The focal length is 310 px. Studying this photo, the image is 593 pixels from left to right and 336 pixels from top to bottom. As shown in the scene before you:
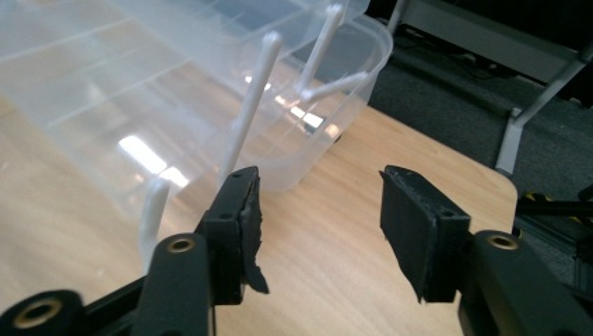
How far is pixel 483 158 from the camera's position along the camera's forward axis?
134.1cm

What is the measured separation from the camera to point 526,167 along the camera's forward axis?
1337 millimetres

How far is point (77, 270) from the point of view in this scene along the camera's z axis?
0.255 metres

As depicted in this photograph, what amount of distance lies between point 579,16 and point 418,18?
0.674 meters

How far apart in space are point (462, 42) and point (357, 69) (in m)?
1.348

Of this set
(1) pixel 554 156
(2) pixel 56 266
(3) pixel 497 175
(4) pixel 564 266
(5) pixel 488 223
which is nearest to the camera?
(2) pixel 56 266

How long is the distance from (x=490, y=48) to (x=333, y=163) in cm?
139.9

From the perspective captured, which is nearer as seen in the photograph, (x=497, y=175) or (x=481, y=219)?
(x=481, y=219)

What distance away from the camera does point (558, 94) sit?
5.529 feet

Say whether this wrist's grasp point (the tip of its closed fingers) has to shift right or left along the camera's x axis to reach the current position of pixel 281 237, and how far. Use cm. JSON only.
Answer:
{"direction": "left", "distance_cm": 2.3}

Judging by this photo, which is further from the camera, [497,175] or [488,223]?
[497,175]

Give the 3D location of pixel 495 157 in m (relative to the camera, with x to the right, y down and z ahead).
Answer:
(0.898, -0.048, 1.358)

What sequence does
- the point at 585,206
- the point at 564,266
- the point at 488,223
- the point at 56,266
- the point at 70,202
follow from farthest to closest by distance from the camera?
the point at 564,266, the point at 585,206, the point at 488,223, the point at 70,202, the point at 56,266

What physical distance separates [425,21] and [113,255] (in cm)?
159.2

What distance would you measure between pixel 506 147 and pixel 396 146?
124.5 centimetres

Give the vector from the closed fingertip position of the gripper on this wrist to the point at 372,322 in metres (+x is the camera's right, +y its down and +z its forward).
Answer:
(0.058, 0.129, 0.152)

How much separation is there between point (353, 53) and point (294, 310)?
11.05 inches

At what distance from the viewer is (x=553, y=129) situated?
1523mm

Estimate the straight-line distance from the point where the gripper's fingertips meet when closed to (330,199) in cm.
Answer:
22.5

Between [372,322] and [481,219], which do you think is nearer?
[372,322]

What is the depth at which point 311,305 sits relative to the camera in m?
0.266

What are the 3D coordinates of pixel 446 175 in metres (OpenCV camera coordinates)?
(0.189, 0.010, 0.379)

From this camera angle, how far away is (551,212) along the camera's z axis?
3.448ft

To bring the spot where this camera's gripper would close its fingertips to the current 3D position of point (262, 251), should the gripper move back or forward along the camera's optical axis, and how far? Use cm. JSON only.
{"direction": "forward", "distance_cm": 17.6}

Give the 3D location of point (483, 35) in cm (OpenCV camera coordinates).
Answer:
(83.1, -58.7, 133.8)

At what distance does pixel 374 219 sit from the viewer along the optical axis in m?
0.327

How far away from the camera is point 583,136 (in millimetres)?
1520
